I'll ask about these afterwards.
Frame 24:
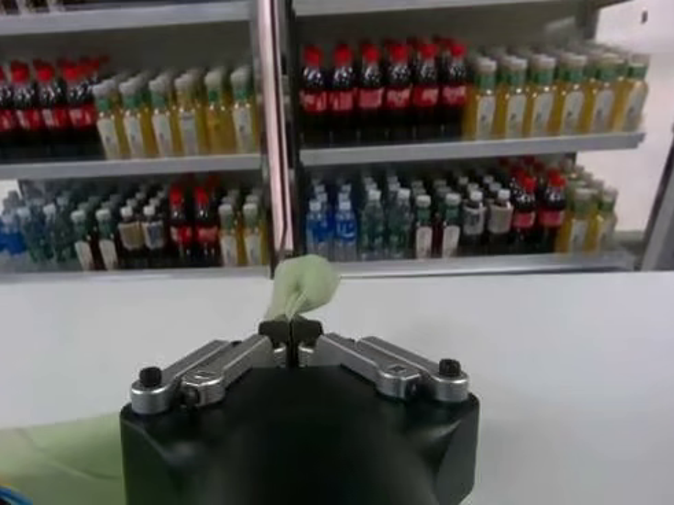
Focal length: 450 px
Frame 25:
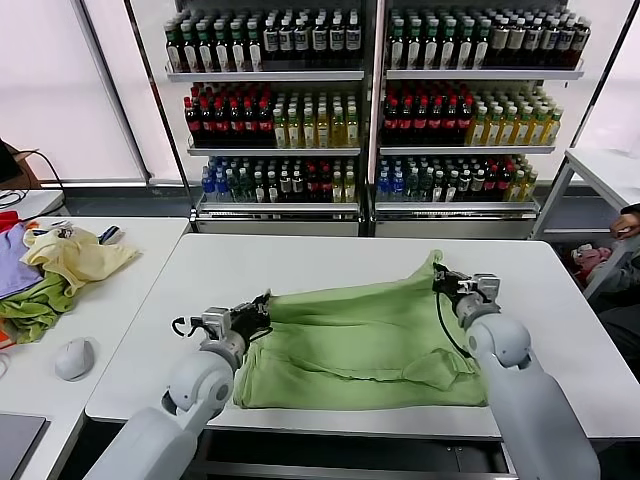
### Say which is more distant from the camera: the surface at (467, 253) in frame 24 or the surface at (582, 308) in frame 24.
The surface at (467, 253) in frame 24

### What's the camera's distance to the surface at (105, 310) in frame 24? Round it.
Around 39 cm

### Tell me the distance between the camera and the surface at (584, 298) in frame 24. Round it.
Around 41 cm

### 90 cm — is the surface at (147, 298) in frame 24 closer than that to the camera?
Yes

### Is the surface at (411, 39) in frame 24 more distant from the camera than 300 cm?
No

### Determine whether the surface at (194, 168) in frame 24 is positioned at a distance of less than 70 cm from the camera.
No

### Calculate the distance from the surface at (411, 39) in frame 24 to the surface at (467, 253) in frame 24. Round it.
Around 64 cm

